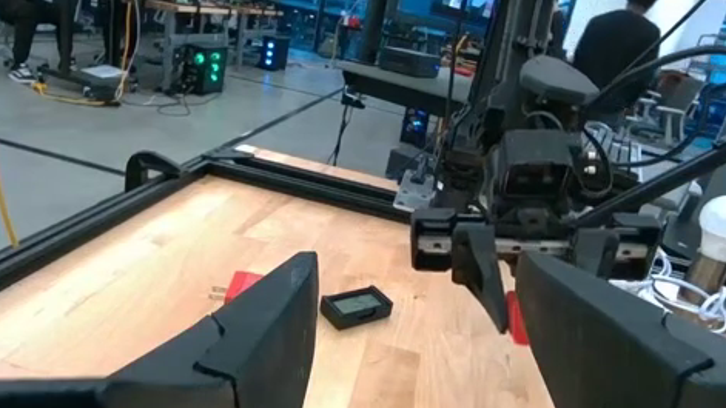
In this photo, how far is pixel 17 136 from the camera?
2.985 m

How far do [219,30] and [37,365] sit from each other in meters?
5.410

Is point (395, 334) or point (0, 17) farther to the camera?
point (0, 17)

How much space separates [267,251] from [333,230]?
0.364ft

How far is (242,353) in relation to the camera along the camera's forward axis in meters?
0.065

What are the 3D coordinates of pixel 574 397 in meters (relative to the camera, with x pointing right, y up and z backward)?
(0.035, -0.032, -0.084)

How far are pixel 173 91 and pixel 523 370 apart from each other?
4.684 meters

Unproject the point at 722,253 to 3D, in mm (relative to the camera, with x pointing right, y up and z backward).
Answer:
(424, -58, -583)

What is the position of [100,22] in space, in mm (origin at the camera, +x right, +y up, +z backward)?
(-2199, 1526, -4116)

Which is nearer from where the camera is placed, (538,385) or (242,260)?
(538,385)

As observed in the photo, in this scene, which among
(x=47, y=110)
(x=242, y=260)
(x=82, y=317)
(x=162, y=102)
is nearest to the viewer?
(x=82, y=317)

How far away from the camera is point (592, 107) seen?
1.319 feet

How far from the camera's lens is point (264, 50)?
561.2 centimetres

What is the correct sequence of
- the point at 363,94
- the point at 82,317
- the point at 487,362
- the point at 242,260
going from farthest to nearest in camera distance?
the point at 363,94
the point at 242,260
the point at 487,362
the point at 82,317

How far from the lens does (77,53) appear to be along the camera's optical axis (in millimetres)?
4260

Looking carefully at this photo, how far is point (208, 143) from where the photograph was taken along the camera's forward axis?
11.500 feet

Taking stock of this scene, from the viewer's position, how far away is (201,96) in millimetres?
4766

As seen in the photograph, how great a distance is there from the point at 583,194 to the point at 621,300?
325 millimetres

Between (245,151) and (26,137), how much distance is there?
2.856 metres

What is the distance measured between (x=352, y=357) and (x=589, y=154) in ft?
0.813

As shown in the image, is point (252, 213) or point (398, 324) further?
point (252, 213)

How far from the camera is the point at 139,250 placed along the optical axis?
1.686 feet

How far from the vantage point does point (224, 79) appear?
5297 millimetres
